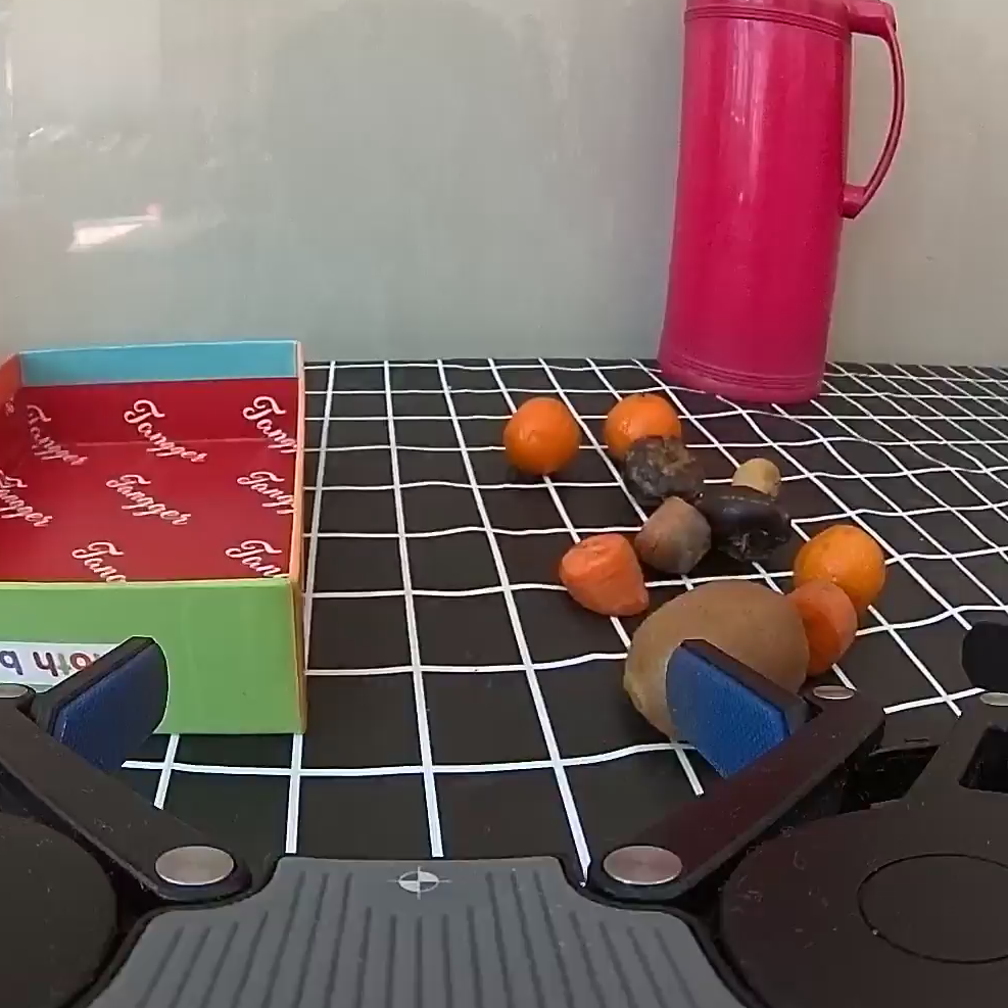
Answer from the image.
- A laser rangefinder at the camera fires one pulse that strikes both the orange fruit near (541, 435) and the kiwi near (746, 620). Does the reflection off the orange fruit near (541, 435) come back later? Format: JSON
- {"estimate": "yes"}
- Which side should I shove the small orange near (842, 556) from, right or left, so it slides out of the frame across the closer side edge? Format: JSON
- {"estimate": "left"}
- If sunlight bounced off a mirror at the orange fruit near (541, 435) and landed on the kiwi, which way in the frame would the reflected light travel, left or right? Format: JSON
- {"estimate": "right"}
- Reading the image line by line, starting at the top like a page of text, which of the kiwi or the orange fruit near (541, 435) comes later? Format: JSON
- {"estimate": "the kiwi"}
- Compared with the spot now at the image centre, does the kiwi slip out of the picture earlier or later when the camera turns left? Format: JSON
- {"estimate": "earlier"}
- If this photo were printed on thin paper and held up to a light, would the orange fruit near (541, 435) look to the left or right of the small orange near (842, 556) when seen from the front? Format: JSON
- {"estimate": "left"}
